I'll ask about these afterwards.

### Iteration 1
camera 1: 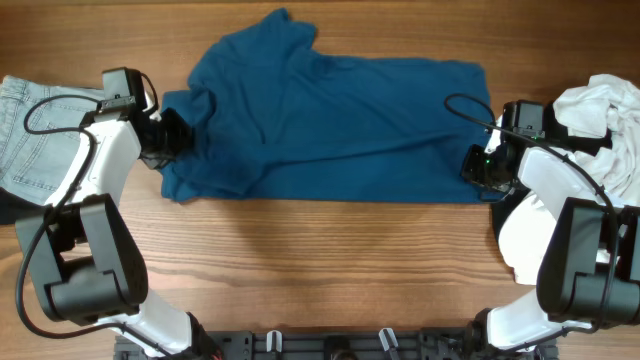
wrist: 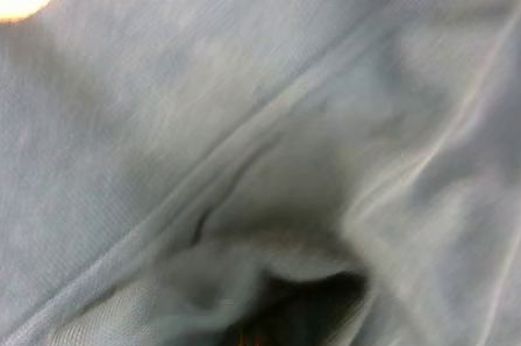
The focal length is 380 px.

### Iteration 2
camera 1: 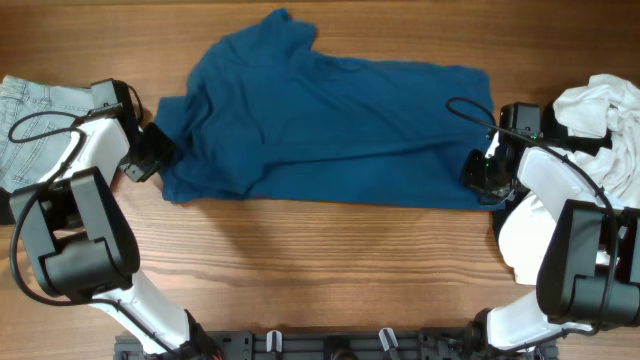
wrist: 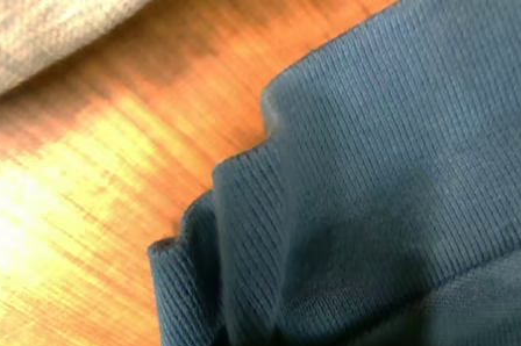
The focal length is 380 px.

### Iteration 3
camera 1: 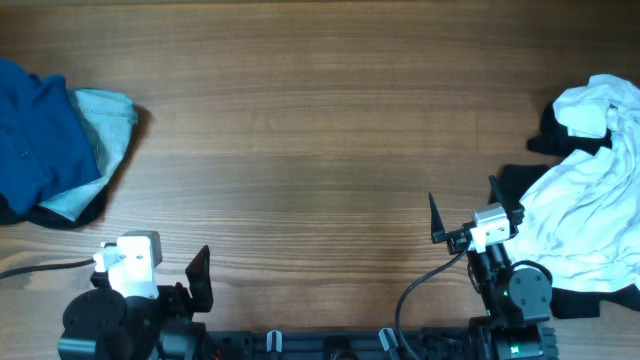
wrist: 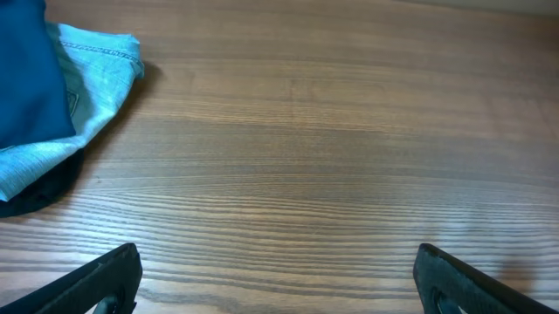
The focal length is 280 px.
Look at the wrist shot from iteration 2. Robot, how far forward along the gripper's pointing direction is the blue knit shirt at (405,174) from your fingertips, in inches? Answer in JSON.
{"value_in": 0.9}
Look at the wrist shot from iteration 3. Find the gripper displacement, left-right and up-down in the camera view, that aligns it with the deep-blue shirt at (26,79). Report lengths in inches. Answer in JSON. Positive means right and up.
{"right_in": -11.5, "up_in": 0.4}
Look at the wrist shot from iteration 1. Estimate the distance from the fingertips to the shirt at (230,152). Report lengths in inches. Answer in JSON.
{"value_in": 2.6}
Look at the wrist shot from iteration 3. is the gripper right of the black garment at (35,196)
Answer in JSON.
{"value": true}
